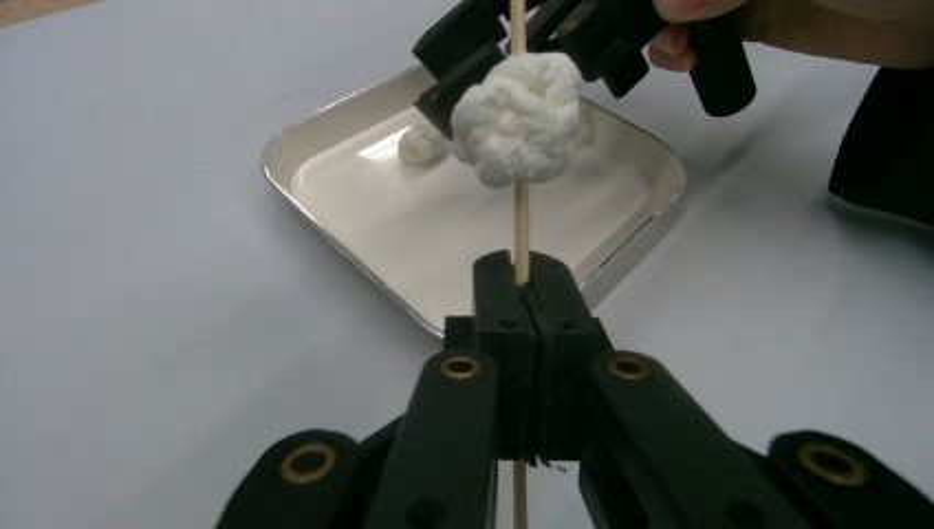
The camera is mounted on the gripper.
Q: If a person carried the tray at (413,219) to the fluffy white cotton wad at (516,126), would they be moving it farther from the camera or closer to the camera?
A: closer
Q: Based on the photo, is the fluffy white cotton wad too wide to grip with fingers that open to 4.5 cm?
A: no
